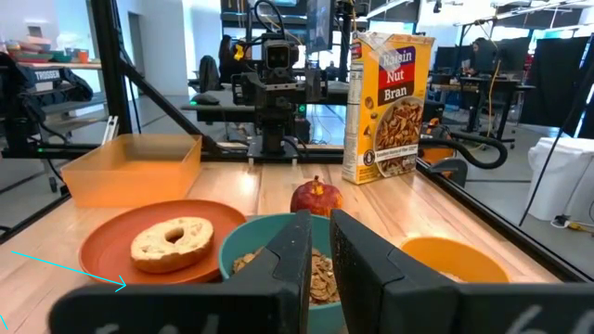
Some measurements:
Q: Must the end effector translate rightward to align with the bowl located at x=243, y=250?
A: no
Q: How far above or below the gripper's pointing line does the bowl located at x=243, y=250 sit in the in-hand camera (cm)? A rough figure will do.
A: down 14
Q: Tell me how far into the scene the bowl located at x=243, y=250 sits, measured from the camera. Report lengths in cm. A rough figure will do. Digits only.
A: 32
